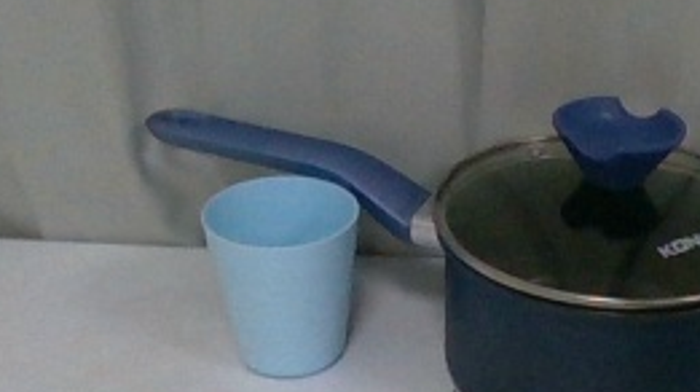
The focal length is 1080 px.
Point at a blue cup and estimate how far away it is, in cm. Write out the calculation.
Location: (296, 318)
Endpoints: (280, 178), (280, 377)
Apparent span = 377 - 178 = 199 px
True span: about 10.2 cm
Depth = focal length * true span / apparent span = 1080 * 10.2 / 199 = 55.4 cm
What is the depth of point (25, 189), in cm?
63.6
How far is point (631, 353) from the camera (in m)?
0.466
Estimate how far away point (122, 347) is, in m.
0.573
